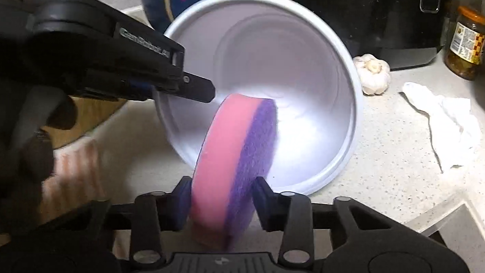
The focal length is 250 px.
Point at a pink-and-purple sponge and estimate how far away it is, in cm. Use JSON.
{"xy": [236, 164], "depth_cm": 11.3}
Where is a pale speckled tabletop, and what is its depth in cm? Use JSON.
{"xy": [372, 164], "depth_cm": 19.6}
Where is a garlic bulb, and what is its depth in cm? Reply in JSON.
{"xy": [372, 69], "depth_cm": 25.9}
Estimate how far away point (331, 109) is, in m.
0.179
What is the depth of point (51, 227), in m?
0.061
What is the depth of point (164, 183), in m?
0.209
